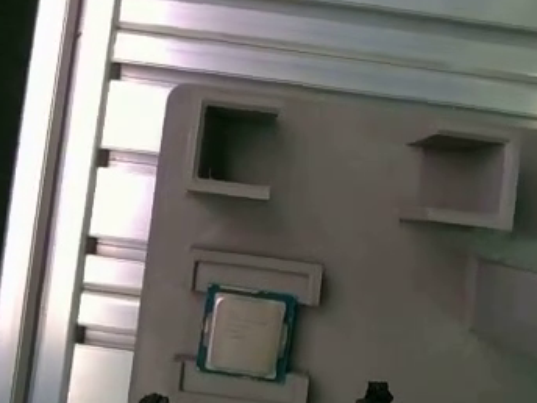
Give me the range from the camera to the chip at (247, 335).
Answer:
10.2 in
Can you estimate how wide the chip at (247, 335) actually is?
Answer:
1.5 in
